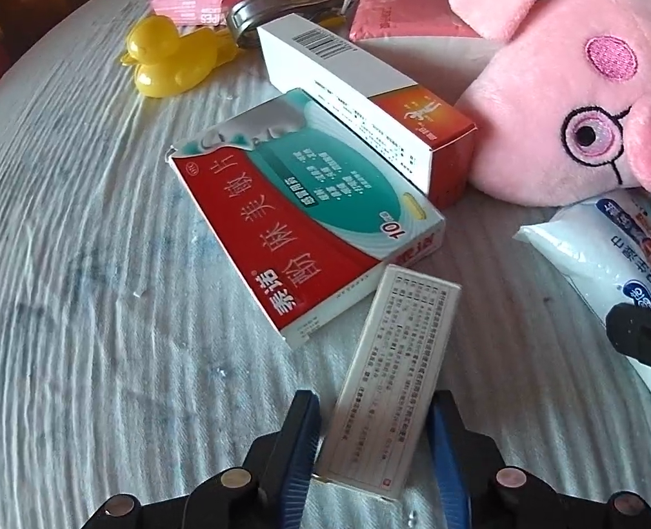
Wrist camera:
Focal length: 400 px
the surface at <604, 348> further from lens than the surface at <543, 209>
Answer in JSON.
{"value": false}
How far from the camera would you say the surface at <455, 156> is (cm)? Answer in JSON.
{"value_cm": 14.0}
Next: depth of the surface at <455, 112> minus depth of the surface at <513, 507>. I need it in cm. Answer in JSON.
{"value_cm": 8.0}
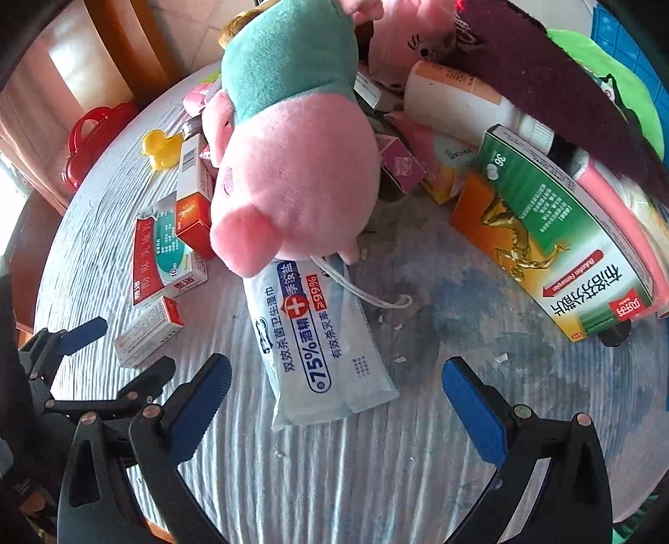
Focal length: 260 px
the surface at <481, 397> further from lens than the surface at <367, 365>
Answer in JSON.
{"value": false}
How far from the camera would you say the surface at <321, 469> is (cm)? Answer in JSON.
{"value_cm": 11.0}
